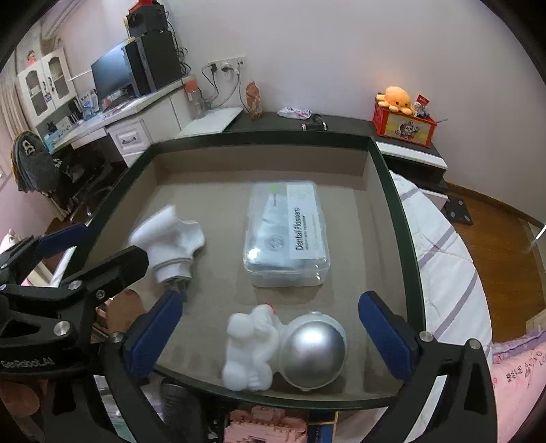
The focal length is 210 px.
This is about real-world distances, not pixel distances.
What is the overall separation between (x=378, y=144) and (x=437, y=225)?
0.870m

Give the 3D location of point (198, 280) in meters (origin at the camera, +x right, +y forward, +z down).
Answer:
(-0.061, 0.174, 0.041)

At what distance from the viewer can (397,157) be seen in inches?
32.24

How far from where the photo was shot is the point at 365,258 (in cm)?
17.0

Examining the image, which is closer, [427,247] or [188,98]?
[427,247]

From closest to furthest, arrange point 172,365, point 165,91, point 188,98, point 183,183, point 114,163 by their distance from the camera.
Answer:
1. point 172,365
2. point 183,183
3. point 165,91
4. point 188,98
5. point 114,163

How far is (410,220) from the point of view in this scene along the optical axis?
0.189 metres

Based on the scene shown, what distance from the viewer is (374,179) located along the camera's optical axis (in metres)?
0.188

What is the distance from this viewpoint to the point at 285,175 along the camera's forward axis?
0.800ft

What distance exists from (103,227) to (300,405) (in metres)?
0.239

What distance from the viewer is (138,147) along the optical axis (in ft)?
2.965

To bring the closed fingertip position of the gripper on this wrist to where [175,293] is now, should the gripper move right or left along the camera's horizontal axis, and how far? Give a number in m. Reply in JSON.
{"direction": "left", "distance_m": 0.050}

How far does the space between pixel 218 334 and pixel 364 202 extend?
0.620ft

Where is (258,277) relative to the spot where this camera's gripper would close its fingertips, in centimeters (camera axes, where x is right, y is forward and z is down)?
(-0.9, 2.2, -0.5)

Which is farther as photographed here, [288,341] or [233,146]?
[233,146]

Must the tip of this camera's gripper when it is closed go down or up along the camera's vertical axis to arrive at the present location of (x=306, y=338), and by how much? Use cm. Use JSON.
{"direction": "down", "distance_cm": 1.8}

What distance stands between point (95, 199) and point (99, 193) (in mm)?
87

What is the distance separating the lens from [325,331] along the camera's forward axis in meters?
0.102

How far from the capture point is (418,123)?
2.515 ft

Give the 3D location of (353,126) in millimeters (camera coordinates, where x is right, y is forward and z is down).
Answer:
(463, 979, -586)

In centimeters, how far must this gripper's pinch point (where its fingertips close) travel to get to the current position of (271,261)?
2.3

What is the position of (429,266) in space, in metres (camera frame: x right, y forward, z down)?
(0.153, 0.156, 0.031)

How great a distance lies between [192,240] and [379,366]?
187mm

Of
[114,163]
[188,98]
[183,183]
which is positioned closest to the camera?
[183,183]

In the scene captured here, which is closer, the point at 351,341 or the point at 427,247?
the point at 351,341

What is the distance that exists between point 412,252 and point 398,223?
0.030 meters

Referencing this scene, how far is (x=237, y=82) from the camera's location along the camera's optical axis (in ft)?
3.404
